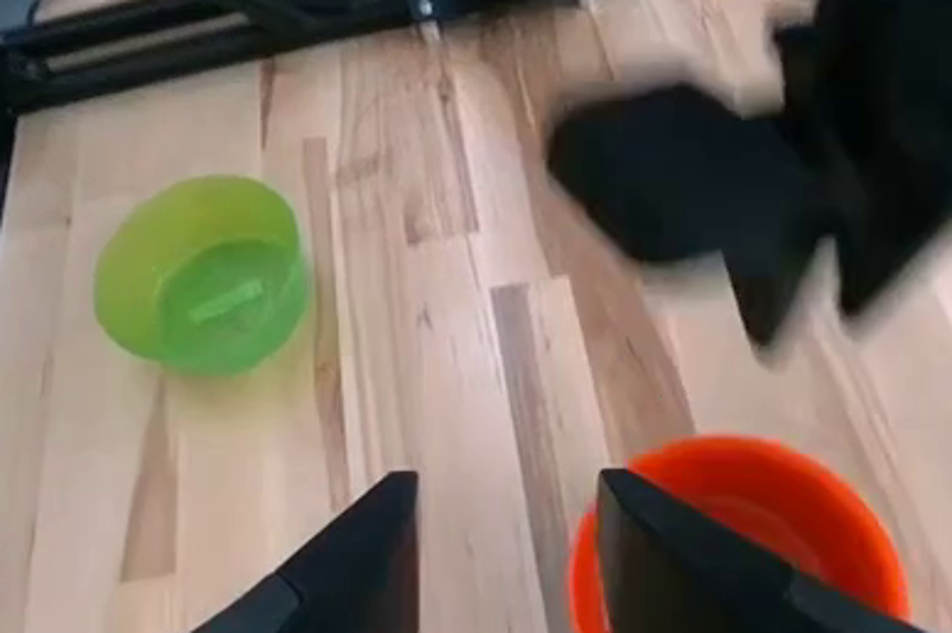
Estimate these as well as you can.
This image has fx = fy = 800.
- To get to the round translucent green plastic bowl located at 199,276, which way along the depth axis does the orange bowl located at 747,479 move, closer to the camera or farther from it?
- farther
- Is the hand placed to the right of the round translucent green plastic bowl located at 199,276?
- yes
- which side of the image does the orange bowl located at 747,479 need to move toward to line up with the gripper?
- left
